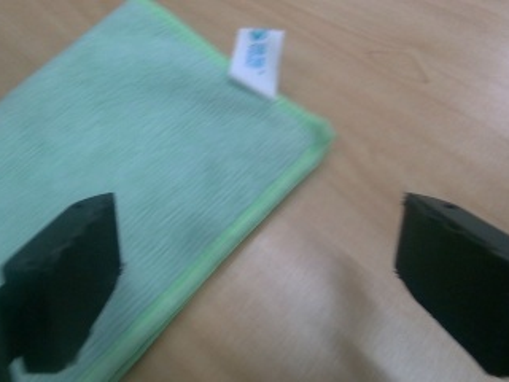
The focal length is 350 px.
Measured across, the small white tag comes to 2 centimeters.
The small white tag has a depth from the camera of 15 centimeters.
